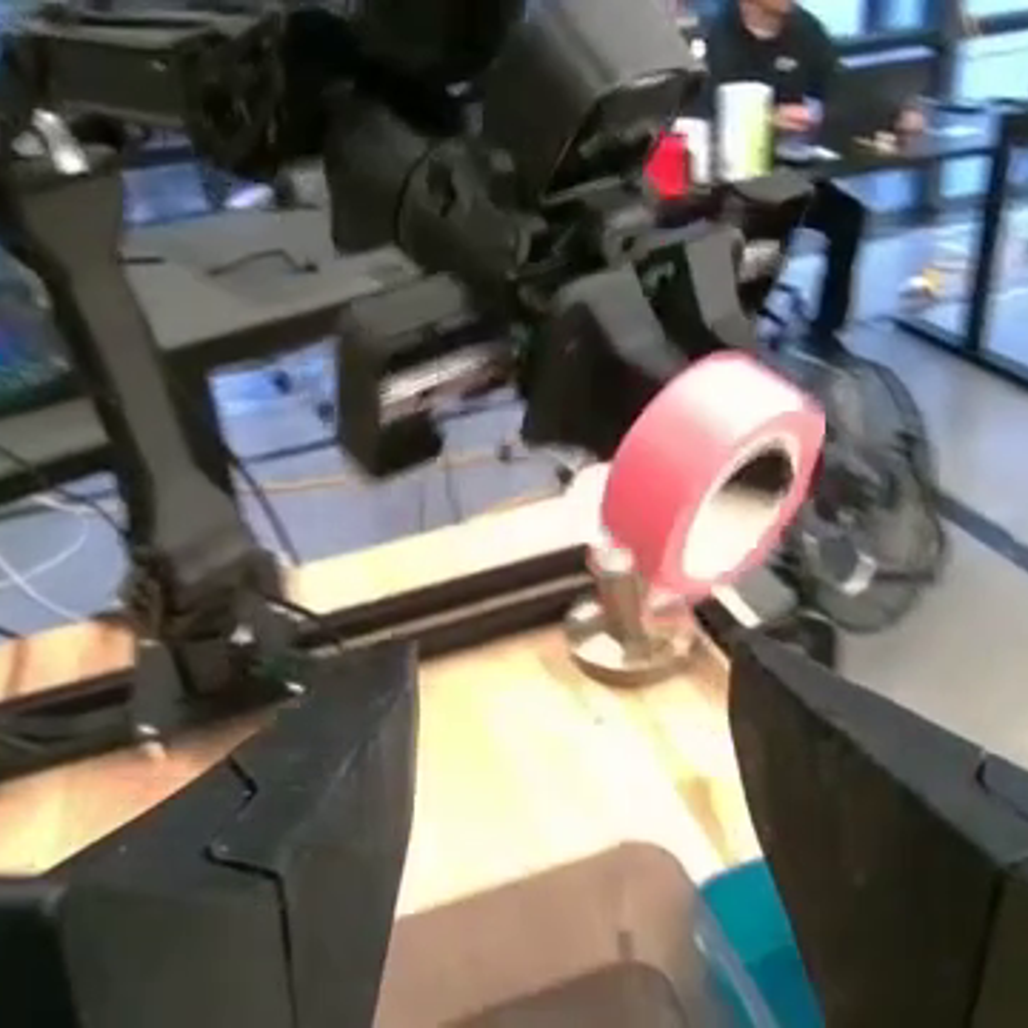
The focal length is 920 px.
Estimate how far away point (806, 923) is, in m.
0.09
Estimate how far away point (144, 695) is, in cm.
68.4
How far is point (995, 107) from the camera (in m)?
2.63
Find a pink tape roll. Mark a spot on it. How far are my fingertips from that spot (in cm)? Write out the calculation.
Where the fingertips would meet: pixel (589, 670), depth ≈ 10.9 cm
Pink tape roll: pixel (726, 415), depth ≈ 22.5 cm
Ahead = object depth - fingertip depth = 22.5 - 10.9 = 11.6 cm
Right of the fingertips ≈ 4.5 cm
Down from the fingertips ≈ -4.2 cm
Distance = sqrt(ahead^2 + right^2 + down^2) = sqrt(11.6^2 + 4.5^2 + (-4.2)^2) = 13.1 cm
